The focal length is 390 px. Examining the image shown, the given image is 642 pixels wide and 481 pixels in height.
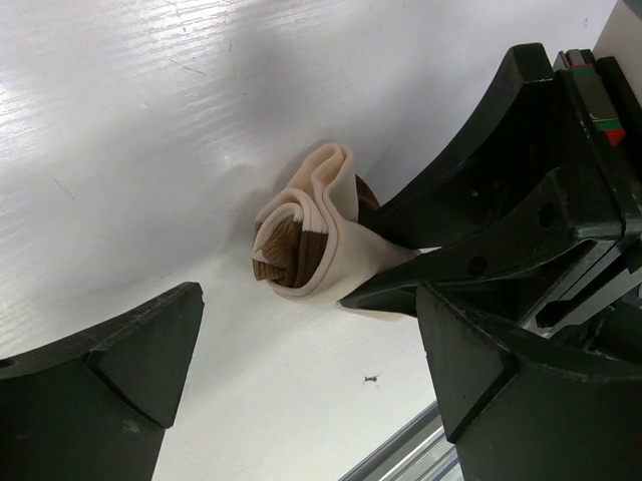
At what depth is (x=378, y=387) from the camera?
275 mm

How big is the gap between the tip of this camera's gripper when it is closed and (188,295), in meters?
0.043

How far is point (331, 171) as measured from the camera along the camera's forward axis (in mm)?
176

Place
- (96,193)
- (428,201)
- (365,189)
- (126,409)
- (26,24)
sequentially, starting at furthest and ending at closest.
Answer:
(365,189) > (428,201) > (96,193) > (26,24) > (126,409)

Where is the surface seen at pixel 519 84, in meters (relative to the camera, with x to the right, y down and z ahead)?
(0.062, -0.051, 0.123)

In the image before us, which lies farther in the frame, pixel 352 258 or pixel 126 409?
pixel 352 258

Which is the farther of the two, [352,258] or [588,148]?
[352,258]

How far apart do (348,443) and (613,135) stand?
0.249 meters

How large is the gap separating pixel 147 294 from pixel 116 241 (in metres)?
0.028

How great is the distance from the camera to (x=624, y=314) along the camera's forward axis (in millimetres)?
404

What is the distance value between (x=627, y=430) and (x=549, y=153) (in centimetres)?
10.3

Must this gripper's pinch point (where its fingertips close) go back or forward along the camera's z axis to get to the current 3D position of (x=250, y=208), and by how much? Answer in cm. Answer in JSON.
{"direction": "forward", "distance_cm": 3.4}

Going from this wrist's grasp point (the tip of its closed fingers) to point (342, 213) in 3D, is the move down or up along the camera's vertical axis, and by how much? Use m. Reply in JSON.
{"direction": "up", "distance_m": 0.031}

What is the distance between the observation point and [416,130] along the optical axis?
22.0 centimetres

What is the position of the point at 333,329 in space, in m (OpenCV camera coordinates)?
(0.006, 0.050, 0.235)

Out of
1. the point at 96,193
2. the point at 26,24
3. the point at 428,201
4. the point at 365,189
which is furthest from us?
the point at 365,189

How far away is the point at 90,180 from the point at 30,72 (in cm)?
3.9

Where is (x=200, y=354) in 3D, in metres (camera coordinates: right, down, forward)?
(-0.061, 0.054, 0.194)

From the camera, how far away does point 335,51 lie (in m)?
0.181

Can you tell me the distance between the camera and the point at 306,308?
22.0 centimetres

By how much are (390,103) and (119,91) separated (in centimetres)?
12.8

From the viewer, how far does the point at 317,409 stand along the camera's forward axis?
0.250 meters

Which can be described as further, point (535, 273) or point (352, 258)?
point (352, 258)

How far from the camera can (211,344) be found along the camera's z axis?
0.641ft

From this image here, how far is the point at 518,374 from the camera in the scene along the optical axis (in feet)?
0.239

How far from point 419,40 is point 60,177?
17.8 cm

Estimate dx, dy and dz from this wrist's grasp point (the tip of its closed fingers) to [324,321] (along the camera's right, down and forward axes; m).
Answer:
(0.006, 0.028, 0.080)
